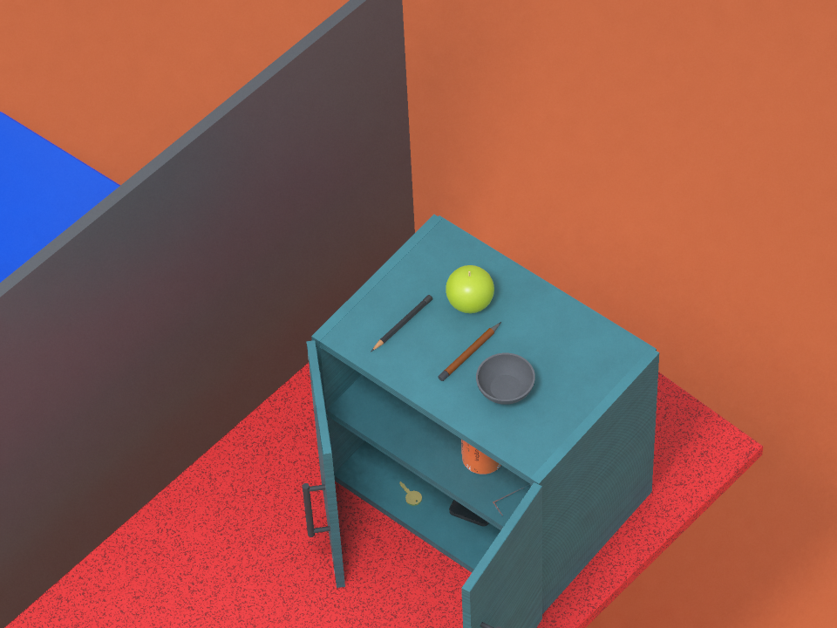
At what distance from the camera does the marker near column 467, row 352 appear? I need it in meters.
roughly 4.62 m
Between the spot at column 336, row 2 and the bowl near column 505, row 378, what's closest to the camera?
the bowl near column 505, row 378
Quick one: depth of the spot at column 359, row 476? I need it in meters.
roughly 4.96 m
What's the as-the-crow-flies distance from the spot at column 581, row 276 to the marker near column 467, row 352? I need it in meters.
roughly 1.46 m
What's the range from the camera to the pencil near column 403, row 321? I need it in meters.
roughly 4.67 m
